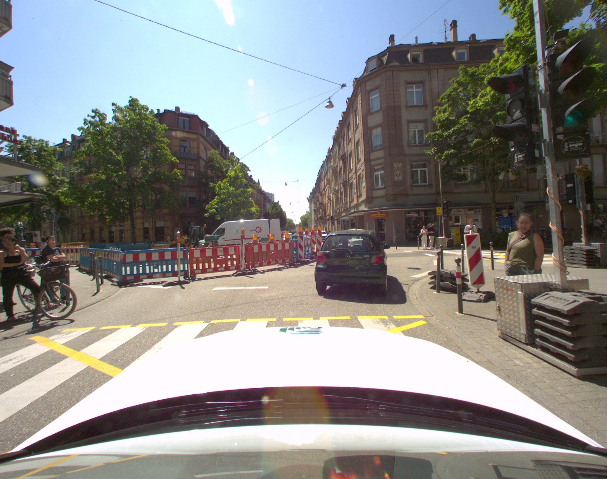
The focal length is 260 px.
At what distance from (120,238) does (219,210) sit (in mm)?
18496

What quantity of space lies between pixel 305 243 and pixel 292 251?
4.09ft

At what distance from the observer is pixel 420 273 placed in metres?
8.70

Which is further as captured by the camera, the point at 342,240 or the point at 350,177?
the point at 350,177

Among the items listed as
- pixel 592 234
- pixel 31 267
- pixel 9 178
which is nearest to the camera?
pixel 31 267

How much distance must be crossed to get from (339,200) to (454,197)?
68.2ft

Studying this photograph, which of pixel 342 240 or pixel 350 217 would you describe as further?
pixel 350 217

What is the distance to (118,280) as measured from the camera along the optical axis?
940cm

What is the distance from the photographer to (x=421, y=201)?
23.1m

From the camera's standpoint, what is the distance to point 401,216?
75.5 ft

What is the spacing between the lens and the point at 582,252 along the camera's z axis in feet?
29.6

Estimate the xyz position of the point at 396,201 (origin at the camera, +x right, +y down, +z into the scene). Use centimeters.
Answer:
(808, -330, 2300)

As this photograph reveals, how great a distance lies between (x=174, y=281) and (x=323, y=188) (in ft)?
190

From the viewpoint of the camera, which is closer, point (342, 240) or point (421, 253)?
point (342, 240)

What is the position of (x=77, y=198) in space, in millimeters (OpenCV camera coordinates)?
(-23576, -4245, 26745)

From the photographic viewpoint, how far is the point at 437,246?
7.63m

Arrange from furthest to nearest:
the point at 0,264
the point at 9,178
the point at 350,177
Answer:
the point at 350,177 > the point at 9,178 > the point at 0,264

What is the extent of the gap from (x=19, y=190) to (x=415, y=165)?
89.8 ft

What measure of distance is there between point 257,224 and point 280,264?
9.91 m

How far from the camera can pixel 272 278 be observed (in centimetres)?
824

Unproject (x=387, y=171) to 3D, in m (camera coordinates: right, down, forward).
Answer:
(7.40, -6.00, 23.13)

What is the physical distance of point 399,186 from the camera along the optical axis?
22.8 metres

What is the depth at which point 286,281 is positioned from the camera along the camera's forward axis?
26.0ft
